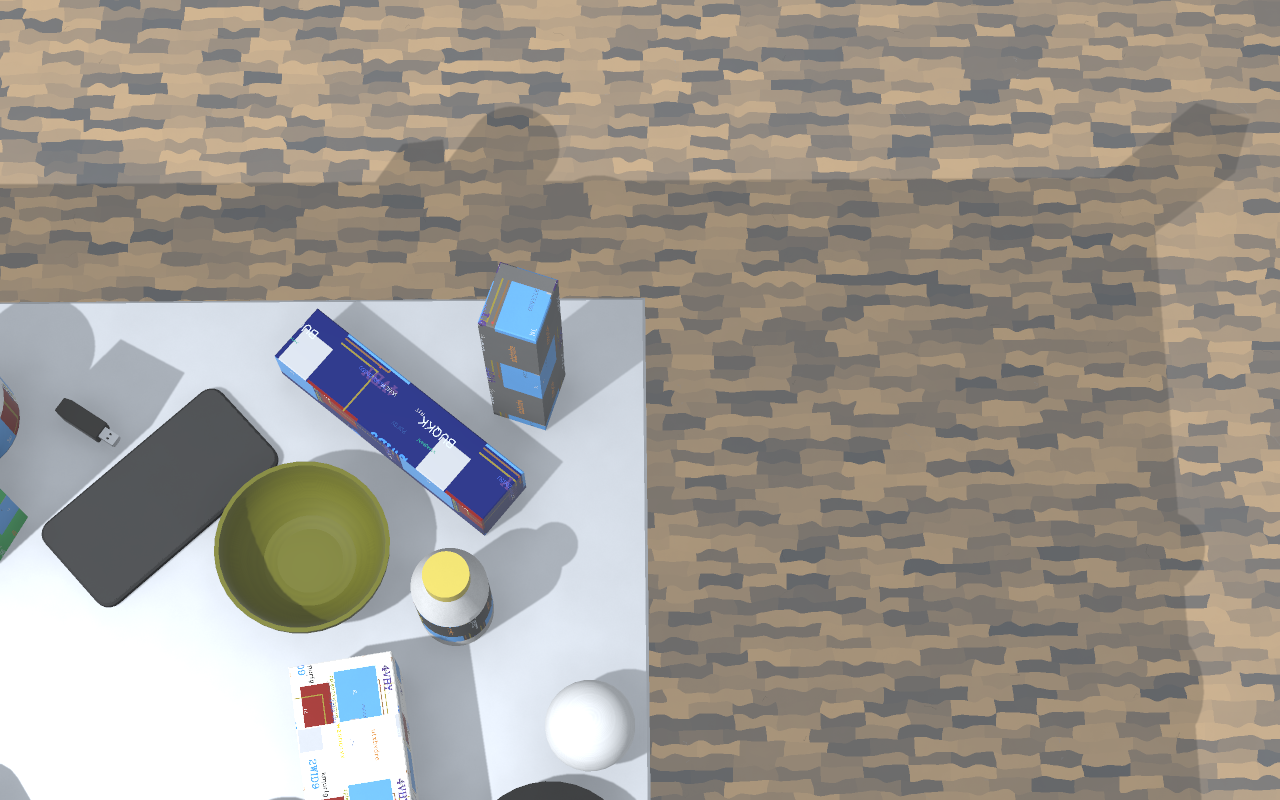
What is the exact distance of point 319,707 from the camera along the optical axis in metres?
1.46

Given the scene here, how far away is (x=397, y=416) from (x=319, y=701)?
20.5 cm

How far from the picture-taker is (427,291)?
2568 millimetres

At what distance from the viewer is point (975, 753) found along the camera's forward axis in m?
2.42

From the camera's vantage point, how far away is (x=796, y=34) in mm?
2666

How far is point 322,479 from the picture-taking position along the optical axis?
5.078ft

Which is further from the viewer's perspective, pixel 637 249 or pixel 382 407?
pixel 637 249

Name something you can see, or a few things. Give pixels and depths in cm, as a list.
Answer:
- box (523,345): 142.2 cm
- phone (158,497): 156.4 cm

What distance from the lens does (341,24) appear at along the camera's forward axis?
8.744 feet

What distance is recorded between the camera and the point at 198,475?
5.148 feet

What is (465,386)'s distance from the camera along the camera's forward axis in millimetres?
1598

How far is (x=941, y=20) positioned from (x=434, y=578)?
4.674 feet

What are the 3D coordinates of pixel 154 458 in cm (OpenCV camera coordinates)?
(-33.1, 4.0, 157.2)

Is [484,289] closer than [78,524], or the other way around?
[78,524]

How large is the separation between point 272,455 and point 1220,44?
1.50 metres

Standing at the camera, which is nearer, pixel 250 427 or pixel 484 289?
pixel 250 427

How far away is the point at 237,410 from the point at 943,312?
1163 mm

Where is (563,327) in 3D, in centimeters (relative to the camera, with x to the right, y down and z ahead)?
(-5.4, -5.1, 161.1)
